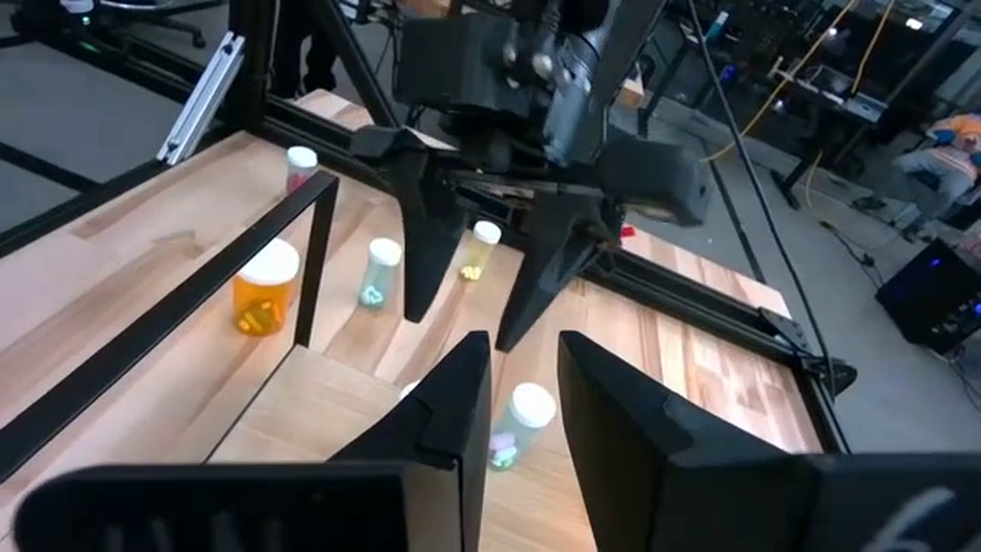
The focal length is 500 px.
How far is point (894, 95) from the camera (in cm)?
343.0
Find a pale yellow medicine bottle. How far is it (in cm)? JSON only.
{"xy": [485, 239], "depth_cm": 48.8}
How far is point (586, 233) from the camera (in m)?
0.231
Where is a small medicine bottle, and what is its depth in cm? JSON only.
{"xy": [264, 278], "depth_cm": 34.7}
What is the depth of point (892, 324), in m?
2.798
